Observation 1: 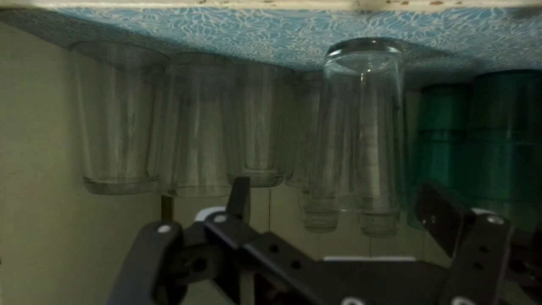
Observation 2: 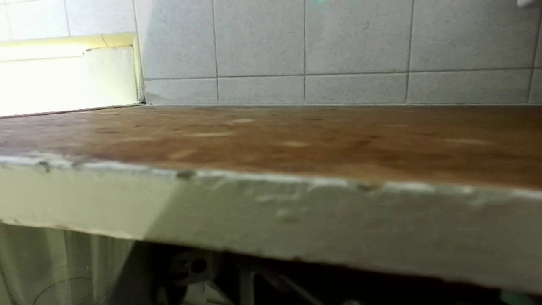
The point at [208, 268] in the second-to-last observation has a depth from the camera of 0.116 m.
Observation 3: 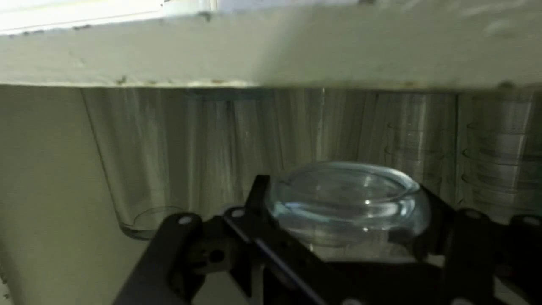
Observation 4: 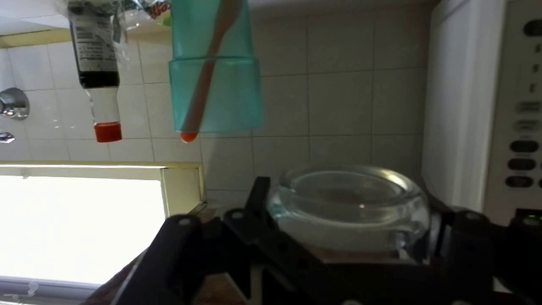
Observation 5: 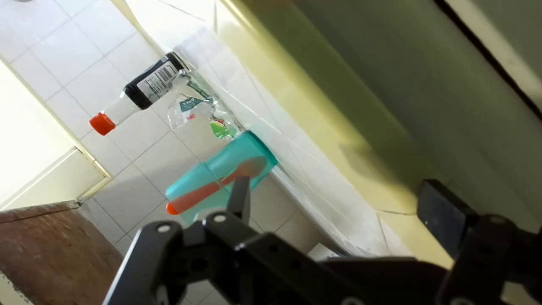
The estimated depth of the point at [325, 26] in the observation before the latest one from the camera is 0.514 m.
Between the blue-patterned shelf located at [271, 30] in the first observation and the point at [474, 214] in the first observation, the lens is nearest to the point at [474, 214] in the first observation.
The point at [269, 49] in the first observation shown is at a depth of 0.278 m.
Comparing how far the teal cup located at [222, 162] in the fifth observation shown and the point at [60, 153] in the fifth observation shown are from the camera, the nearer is the teal cup located at [222, 162] in the fifth observation shown.
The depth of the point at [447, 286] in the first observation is 0.075 m.
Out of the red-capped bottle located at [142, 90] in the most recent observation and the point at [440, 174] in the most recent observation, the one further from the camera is the red-capped bottle located at [142, 90] in the most recent observation.
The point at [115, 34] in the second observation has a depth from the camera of 0.416 m.
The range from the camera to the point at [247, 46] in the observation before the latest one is 0.296 m.
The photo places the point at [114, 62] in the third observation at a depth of 0.109 m.
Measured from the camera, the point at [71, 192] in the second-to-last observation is 0.799 m away.
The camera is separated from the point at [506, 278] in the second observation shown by 0.063 m.
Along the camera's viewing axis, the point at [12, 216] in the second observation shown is 0.098 m out.
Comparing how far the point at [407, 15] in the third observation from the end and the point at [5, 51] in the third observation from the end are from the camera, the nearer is the point at [407, 15] in the third observation from the end.
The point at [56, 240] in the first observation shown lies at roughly 0.275 m from the camera.
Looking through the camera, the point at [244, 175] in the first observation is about 0.349 m away.
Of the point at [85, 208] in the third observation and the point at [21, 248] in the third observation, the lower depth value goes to the point at [21, 248] in the third observation.
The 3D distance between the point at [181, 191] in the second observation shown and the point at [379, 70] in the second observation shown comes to 0.306 m.
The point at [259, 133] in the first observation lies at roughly 0.363 m from the camera.
